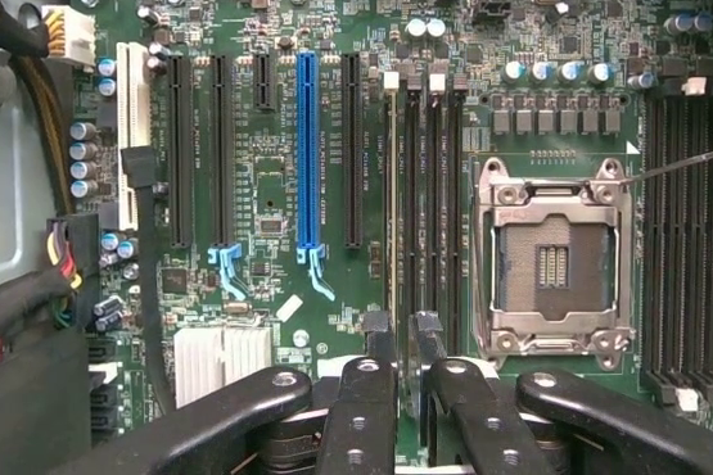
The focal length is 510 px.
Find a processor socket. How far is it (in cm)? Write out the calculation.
Pixel: (553, 240)
Edge pixels: (551, 354), (553, 179)
Apparent span = √((553 − 551)² + (354 − 179)²) = 175 px
True span ≈ 8.4 cm
Depth = focal length × true span ÷ apparent span = 510 × 8.4 ÷ 175 = 24.5 cm
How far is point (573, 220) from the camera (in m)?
0.241
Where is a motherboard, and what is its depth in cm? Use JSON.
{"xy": [382, 185], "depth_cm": 24.6}
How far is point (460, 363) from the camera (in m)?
0.113
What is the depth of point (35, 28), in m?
0.199
